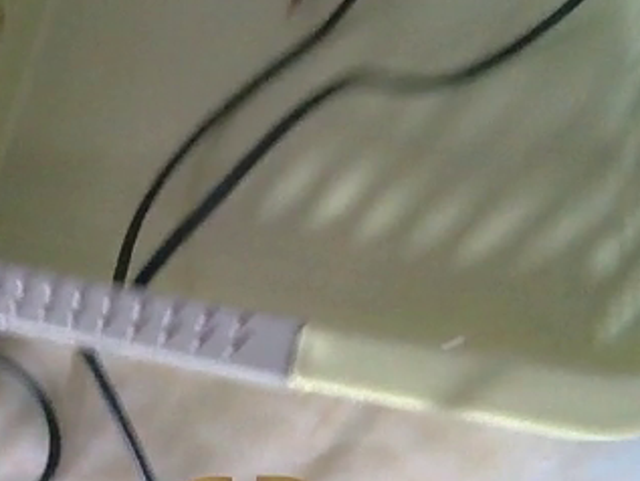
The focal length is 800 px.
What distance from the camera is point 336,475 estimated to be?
0.21 metres

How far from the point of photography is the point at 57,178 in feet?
0.82

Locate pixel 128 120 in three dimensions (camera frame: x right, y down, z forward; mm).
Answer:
(-62, -39, 252)

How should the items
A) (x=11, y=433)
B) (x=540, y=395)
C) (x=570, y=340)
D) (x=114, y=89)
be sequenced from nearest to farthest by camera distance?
1. (x=540, y=395)
2. (x=570, y=340)
3. (x=11, y=433)
4. (x=114, y=89)

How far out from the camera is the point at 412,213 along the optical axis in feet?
0.74

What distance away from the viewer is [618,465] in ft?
0.66

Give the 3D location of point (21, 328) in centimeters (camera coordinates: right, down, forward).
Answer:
(-5.9, 1.7, 15.1)

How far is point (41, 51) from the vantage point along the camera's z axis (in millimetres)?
267

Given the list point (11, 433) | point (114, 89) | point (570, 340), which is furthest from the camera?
point (114, 89)

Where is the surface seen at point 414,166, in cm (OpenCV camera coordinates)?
(2.6, -2.1, 23.0)

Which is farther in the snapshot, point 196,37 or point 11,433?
point 196,37

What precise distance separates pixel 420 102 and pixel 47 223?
0.12 meters

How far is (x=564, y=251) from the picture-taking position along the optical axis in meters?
0.21

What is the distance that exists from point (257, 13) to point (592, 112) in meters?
0.11

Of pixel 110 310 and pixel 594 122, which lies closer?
pixel 110 310

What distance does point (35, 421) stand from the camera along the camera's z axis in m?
0.23

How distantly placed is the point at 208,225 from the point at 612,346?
114 mm

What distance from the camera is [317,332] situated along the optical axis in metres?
0.14

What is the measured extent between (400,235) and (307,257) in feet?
0.09

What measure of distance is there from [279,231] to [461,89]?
0.218ft

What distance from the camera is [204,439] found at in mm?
219

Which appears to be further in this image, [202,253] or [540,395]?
[202,253]

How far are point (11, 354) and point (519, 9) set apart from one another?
0.18 m
